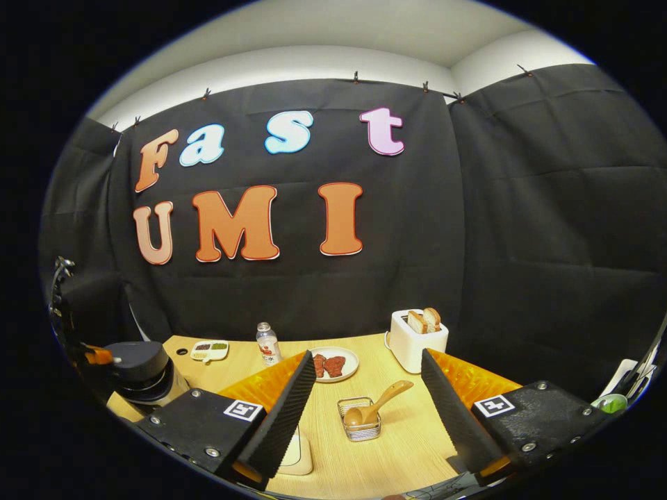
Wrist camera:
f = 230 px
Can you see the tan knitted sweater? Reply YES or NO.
NO.
